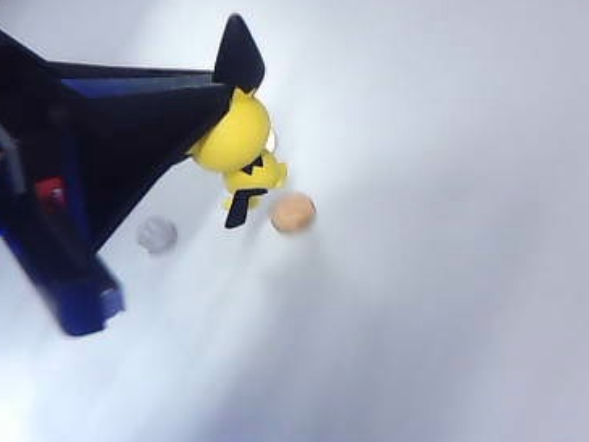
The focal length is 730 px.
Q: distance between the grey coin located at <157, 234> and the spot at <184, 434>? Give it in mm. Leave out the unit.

94

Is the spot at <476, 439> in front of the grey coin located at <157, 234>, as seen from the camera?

Yes.

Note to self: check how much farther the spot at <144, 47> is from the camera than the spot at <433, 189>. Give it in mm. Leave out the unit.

85

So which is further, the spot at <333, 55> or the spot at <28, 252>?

spot at <333, 55>

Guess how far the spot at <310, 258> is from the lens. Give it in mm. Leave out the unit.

314

